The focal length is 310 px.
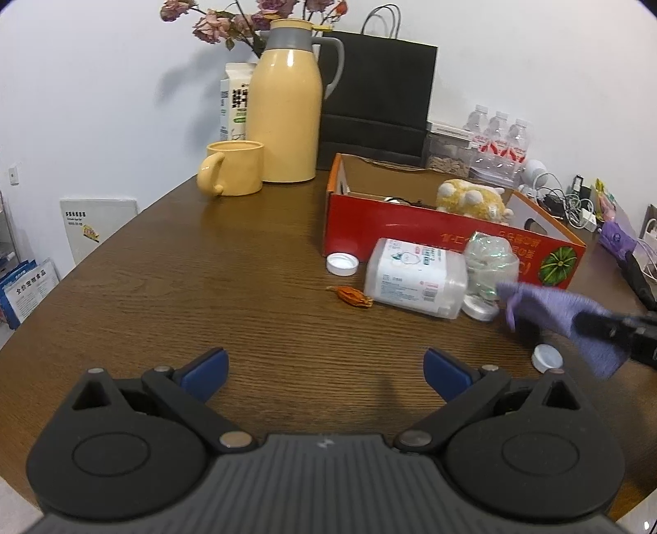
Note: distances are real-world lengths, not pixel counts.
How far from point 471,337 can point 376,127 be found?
20.55 inches

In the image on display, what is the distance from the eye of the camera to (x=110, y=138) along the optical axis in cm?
72.1

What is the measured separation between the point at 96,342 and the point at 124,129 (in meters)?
0.84

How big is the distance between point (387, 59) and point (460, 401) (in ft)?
2.20

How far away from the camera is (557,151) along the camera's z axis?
66.5cm

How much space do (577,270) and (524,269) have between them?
21.1 centimetres

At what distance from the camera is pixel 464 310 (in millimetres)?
262

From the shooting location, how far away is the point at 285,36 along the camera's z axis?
41.0cm

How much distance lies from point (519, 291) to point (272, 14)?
0.59 m

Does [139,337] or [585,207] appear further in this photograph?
[585,207]

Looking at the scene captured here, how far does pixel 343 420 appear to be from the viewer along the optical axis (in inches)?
6.56

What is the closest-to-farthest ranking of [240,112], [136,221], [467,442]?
[467,442] → [136,221] → [240,112]

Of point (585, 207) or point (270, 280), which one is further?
point (585, 207)

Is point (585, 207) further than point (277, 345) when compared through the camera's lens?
Yes

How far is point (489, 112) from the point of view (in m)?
0.64

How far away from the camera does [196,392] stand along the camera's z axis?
0.10 m

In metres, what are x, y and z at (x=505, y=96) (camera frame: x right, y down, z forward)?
(0.476, -0.474, 0.611)

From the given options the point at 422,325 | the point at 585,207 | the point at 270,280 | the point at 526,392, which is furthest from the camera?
the point at 585,207

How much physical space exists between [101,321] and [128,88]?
2.746 ft

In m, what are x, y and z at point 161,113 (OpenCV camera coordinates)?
(-0.470, -0.456, 0.692)

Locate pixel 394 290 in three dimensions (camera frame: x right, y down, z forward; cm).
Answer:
(5.5, 1.3, 24.4)

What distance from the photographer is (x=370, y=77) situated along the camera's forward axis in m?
0.55

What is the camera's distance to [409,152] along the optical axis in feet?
2.04
